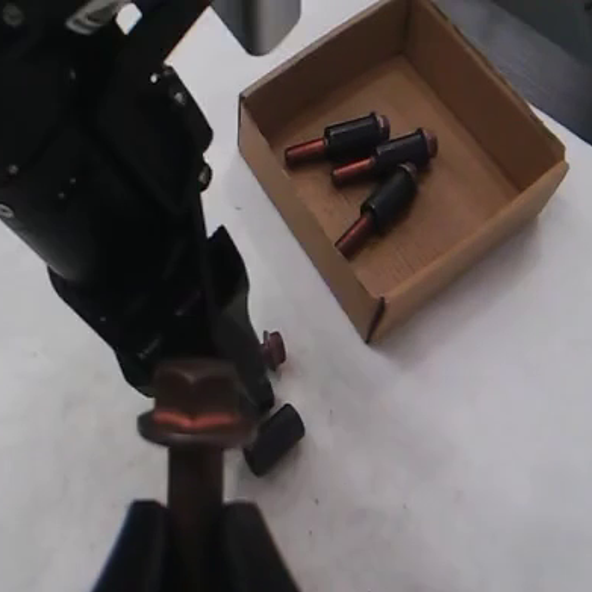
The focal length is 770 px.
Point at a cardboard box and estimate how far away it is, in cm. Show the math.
Location: (397, 61)
Opposite edges: (320, 41), (476, 260)
Apparent size = √((476 - 320)² + (260 - 41)²) = 269 px
Real size ≈ 14.7 cm
Depth = focal length × real size / apparent size = 770 × 14.7 / 269 = 42.1 cm
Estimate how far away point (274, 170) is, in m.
0.39
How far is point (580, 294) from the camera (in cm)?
38.7
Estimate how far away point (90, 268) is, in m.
0.22
